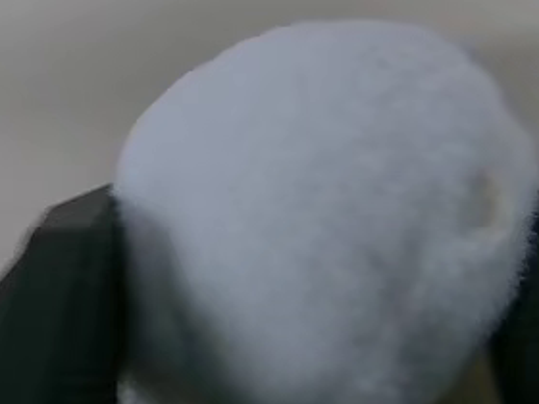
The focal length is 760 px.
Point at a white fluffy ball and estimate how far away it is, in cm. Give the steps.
Pixel: (316, 222)
Edge pixels: (127, 260), (530, 231)
Span in pixels = √((530 - 127)² + (260 - 231)²) = 404 px
True span ≈ 4.2 cm
Distance from the camera = focal length × true span / span in pixels = 760 × 4.2 / 404 = 7.9 cm
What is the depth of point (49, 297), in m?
0.07
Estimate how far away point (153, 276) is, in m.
0.08
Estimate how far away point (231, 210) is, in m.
0.08
